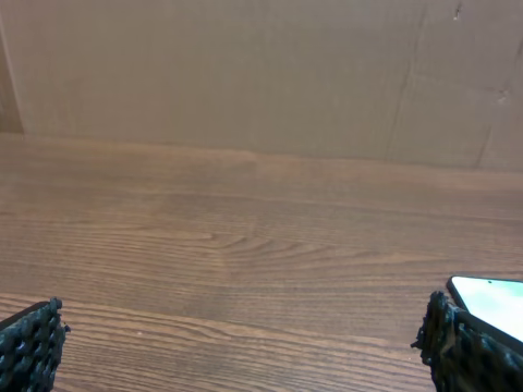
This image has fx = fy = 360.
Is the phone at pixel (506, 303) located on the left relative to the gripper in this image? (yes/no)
no
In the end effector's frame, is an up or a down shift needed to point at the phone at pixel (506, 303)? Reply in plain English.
It's down.
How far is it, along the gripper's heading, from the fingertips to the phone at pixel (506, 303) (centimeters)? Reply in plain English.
About 16.9 cm along the axis.
